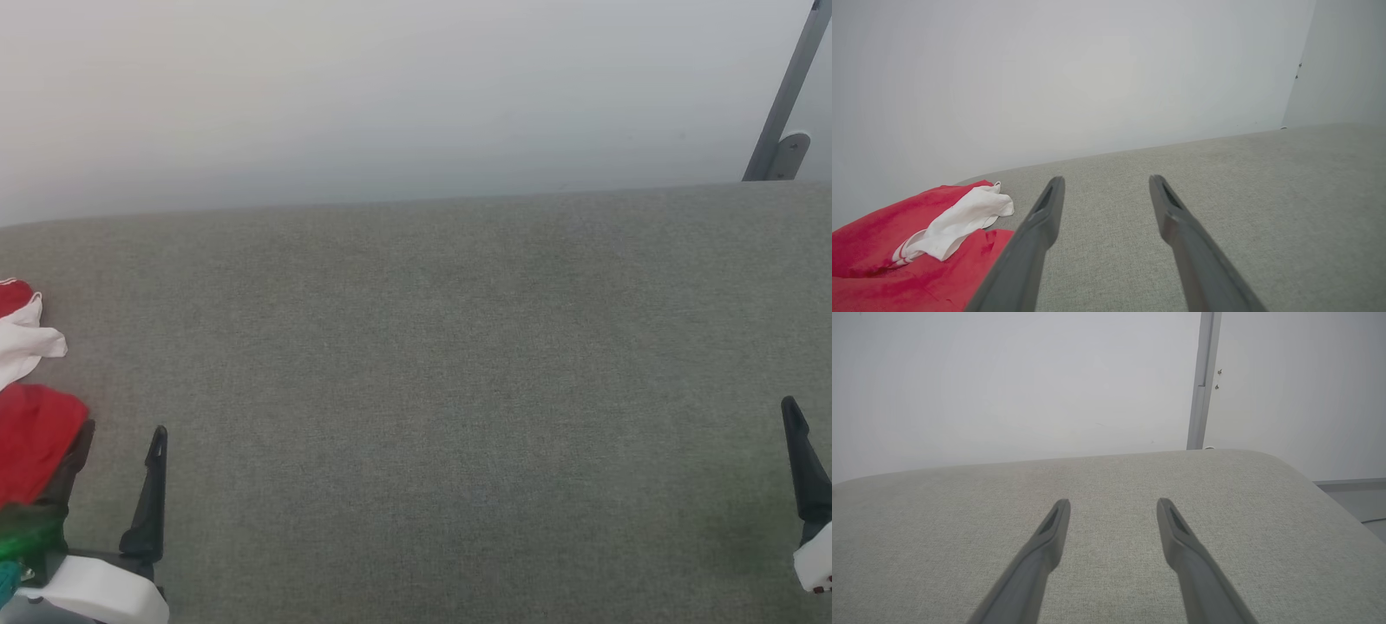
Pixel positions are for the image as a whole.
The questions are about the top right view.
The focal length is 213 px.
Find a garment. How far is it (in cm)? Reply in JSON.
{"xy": [918, 242], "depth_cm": 23.9}
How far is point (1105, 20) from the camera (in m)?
0.490
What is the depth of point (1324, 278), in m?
0.190
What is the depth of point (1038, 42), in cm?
48.6
